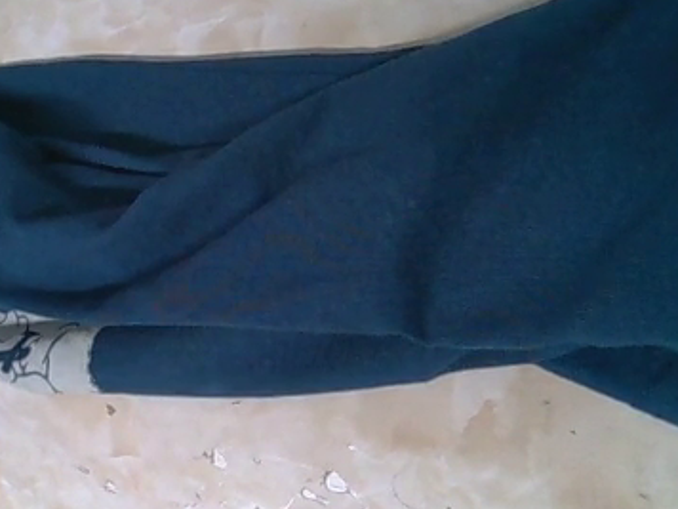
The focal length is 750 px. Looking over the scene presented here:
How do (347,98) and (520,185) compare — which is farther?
(347,98)

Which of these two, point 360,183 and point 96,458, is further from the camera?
point 96,458

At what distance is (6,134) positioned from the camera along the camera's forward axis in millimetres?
289

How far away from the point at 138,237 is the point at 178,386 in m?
0.057

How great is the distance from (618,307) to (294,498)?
13.2cm

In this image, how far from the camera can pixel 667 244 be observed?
185 millimetres

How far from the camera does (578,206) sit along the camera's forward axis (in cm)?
20.1

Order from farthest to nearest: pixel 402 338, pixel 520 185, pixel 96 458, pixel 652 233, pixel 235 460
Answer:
pixel 96 458 → pixel 235 460 → pixel 402 338 → pixel 520 185 → pixel 652 233

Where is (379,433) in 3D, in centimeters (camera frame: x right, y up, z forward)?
(1.3, -5.9, 24.8)

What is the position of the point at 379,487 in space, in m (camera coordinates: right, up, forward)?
(0.013, -0.077, 0.247)

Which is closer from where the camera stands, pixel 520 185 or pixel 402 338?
pixel 520 185

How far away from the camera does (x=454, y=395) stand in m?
0.239

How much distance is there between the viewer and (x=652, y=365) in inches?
8.20

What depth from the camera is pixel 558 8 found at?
21.8cm

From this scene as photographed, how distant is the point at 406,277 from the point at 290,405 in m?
0.077

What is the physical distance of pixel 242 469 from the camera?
26.8cm

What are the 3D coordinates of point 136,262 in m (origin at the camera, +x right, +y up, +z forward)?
(-0.069, -0.003, 0.249)

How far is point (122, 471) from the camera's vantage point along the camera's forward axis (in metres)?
0.290

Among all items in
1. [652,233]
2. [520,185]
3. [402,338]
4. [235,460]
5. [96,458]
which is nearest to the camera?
[652,233]

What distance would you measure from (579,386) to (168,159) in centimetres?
16.1

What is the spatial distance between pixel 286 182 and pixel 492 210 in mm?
68

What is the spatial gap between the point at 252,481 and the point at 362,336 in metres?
0.073

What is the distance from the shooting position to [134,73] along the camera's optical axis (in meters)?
0.291
